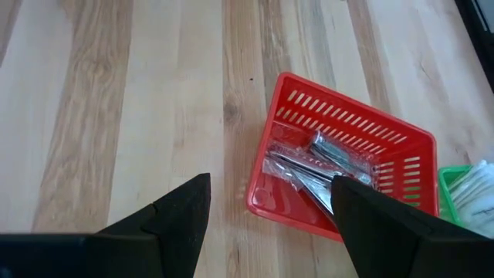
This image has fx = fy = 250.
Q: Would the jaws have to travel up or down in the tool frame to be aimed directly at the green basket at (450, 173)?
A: Down
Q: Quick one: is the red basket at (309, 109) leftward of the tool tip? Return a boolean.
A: False
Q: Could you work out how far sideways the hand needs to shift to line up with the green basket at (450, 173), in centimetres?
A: Right: 16.3 centimetres
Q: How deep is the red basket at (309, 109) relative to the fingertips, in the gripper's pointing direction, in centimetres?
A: 12.2 centimetres
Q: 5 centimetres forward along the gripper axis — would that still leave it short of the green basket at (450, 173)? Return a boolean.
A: True
